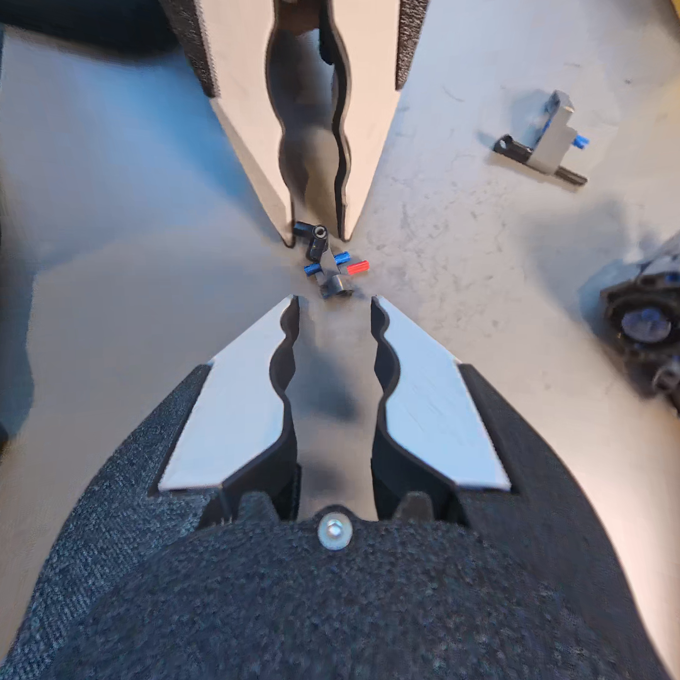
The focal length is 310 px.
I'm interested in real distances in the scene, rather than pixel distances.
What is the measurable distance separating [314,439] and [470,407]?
0.09m

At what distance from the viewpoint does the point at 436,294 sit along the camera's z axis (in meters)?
0.16

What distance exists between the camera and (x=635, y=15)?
19.1cm

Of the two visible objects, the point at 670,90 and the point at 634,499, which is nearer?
the point at 634,499

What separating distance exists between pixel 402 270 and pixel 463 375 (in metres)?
0.09

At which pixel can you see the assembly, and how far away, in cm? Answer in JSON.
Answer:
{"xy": [331, 269], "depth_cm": 15.6}

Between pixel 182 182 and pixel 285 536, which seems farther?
pixel 182 182

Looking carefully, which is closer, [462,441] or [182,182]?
[462,441]

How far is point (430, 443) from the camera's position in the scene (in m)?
0.07

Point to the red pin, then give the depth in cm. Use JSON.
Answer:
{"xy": [358, 267], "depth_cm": 15.8}

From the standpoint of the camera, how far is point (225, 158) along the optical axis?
0.17m

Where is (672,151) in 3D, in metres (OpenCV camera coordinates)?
(0.197, -0.112, 0.180)

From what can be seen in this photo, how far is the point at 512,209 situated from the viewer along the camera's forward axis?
0.17 meters

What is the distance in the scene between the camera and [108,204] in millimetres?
160

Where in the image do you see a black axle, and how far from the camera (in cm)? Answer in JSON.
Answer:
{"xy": [572, 177], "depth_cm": 16.9}

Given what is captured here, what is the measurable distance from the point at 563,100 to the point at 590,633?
0.743ft

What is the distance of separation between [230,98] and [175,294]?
3.56 inches

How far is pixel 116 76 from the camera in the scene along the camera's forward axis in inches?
6.65

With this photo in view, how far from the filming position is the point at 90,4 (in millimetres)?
157

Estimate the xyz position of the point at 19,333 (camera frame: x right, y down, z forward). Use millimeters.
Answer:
(-154, -4, 150)
